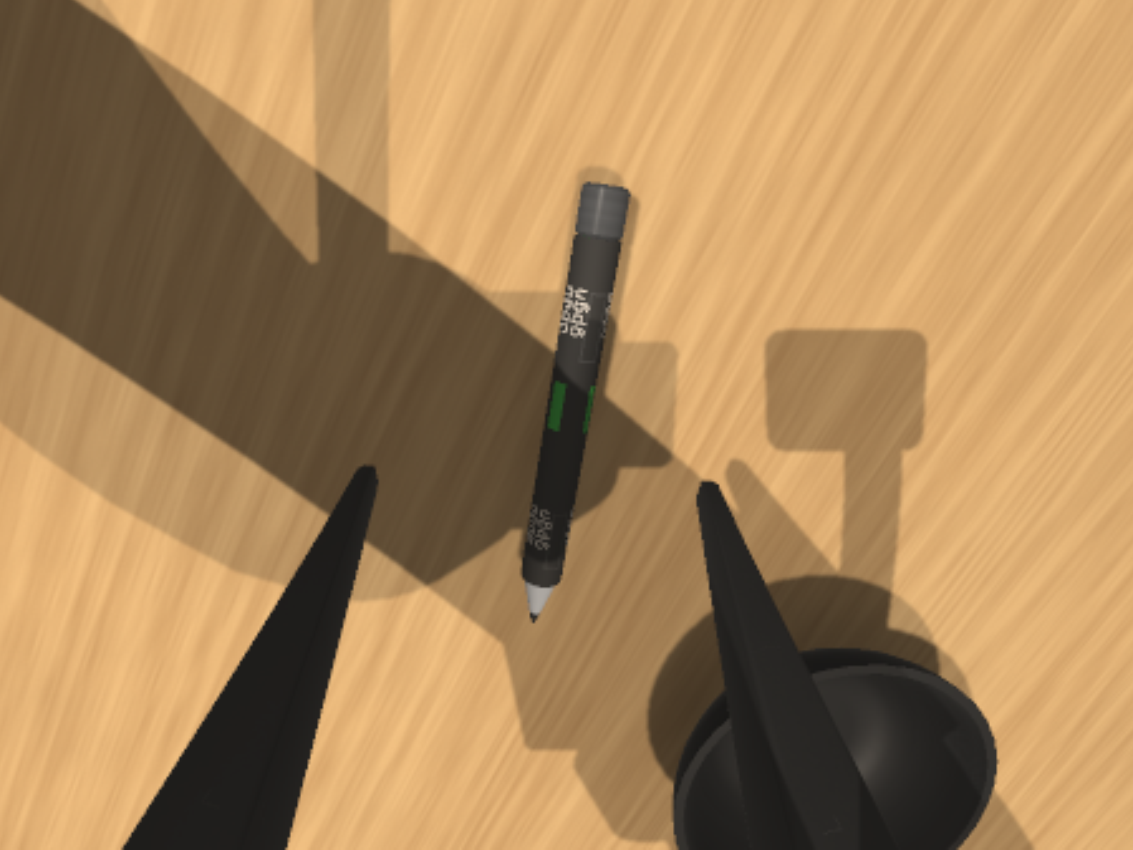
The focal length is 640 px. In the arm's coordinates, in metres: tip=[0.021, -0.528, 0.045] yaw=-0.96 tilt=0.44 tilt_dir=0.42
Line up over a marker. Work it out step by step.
Marker: pixel (574, 384)
Going straight down, the gripper lands at: (528, 419)
Gap right in the image ≈ 0.010 m
Gap up in the image ≈ 0.014 m
Image right, in the arm's axes = (cos(yaw), sin(yaw)) = (cos(-0.96), sin(-0.96)) = (0.574, -0.819)
Image up, in the arm's axes = (-sin(yaw), cos(yaw)) = (0.819, 0.574)
Move = gap right * image right + gap up * image up = 0.010 * (0.574, -0.819) + 0.014 * (0.819, 0.574) = (0.017, 0.000) m
Goal = tip + move = (0.021, -0.528) + (0.017, 0.000) = (0.038, -0.528) m
Distance to move = sqrt(0.017^2 + 0.000^2) = 0.017 m
Lined up before moving (within 0.02 m)? 0.017 < 0.02, so yes
